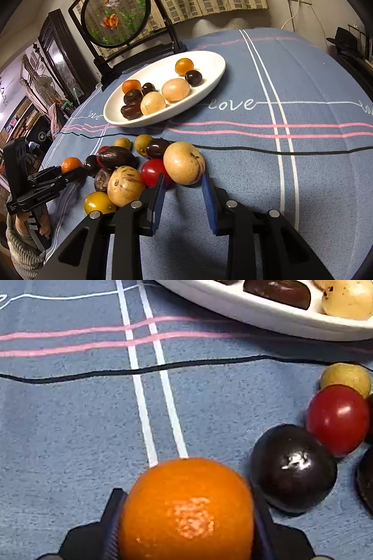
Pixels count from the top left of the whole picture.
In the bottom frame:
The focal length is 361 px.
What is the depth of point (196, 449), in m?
0.153
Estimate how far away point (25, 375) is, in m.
0.164
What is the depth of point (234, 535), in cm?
9.1
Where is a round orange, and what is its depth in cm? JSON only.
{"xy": [186, 530], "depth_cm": 8.9}
